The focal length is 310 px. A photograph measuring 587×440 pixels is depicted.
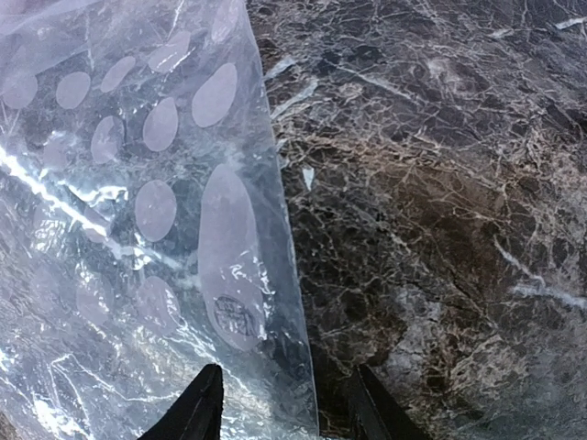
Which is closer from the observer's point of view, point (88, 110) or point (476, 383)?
point (476, 383)

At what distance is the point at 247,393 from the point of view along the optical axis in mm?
108

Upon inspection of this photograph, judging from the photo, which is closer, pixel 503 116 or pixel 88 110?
pixel 503 116

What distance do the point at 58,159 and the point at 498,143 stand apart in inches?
8.82

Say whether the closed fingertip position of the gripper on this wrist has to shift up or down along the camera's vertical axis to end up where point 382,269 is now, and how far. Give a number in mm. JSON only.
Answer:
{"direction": "up", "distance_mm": 36}

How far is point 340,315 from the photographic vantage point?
10.2 centimetres

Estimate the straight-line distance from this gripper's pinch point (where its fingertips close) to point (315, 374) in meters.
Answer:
0.01

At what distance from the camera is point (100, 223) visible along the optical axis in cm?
13.8

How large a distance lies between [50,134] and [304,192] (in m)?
0.18

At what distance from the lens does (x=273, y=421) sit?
0.340ft

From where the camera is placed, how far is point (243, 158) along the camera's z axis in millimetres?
119

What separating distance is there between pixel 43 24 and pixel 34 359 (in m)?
0.30

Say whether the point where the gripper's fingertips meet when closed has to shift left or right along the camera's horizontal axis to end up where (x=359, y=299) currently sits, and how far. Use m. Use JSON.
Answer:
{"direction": "right", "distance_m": 0.025}

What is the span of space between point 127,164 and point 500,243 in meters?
0.16

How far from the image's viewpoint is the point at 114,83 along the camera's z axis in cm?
14.9

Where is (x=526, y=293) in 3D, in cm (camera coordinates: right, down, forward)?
(8.2, 2.5, 8.3)

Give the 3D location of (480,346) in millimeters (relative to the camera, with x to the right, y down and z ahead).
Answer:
(66, 42, 86)

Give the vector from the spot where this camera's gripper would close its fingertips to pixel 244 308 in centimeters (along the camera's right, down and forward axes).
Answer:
(-1.5, -2.0, 1.8)

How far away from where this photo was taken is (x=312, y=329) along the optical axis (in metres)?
0.10

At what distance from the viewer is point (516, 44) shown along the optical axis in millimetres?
91

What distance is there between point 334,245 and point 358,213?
0.044ft

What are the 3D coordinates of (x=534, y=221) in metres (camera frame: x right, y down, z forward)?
(0.086, 0.000, 0.085)

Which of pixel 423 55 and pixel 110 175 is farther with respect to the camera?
pixel 110 175

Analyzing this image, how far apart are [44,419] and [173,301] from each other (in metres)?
0.16

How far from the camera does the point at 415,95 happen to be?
0.10 m
